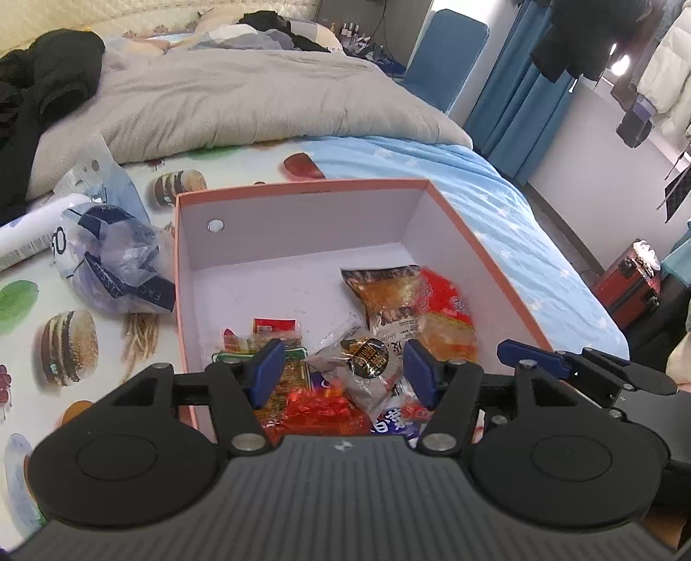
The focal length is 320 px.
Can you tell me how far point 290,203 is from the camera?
33.9 centimetres

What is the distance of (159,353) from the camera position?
0.951ft

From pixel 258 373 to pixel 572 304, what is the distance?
0.61 m

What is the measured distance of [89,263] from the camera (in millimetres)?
250

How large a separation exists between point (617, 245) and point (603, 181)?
40.9 cm

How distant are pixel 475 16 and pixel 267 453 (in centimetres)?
210.4

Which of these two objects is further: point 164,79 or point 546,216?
point 546,216

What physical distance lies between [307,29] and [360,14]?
0.61 m

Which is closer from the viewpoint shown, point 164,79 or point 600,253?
point 164,79

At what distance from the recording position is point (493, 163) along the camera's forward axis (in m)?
1.98

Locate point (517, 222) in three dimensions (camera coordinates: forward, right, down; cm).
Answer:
(62.2, 37.0, -10.5)

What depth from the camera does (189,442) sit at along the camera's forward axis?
0.06 meters

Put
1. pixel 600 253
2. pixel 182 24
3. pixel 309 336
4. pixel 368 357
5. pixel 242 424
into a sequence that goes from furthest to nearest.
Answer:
pixel 600 253, pixel 182 24, pixel 309 336, pixel 368 357, pixel 242 424

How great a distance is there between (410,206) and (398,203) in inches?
0.80

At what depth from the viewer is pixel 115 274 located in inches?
10.34

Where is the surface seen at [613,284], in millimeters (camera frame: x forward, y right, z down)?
(1128, 1256, 60)

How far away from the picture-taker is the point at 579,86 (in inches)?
53.57

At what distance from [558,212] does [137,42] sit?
2457mm

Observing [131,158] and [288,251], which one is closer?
[288,251]

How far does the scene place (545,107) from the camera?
1536 millimetres

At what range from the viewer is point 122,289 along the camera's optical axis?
0.867 ft

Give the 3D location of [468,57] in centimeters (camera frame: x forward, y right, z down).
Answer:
(119.2, 57.7, -100.3)

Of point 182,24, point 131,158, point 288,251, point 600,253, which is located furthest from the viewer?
point 600,253
